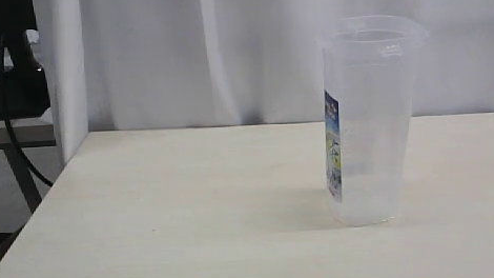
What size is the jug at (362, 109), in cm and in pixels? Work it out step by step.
Real size ≈ 18.3 cm
Edges: (343, 223), (378, 14)
Size in the image = √((378 − 343)² + (223 − 14)²) = 212 px
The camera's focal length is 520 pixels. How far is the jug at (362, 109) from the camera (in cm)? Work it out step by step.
Depth = focal length × real size ÷ size in the image = 520 × 18.3 ÷ 212 = 44.9 cm
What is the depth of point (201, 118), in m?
0.673
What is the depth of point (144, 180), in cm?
57.0
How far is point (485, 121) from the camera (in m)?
0.651
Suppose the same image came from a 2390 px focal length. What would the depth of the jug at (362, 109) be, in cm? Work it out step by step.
Depth = focal length × real size ÷ size in the image = 2390 × 18.3 ÷ 212 = 206.3 cm
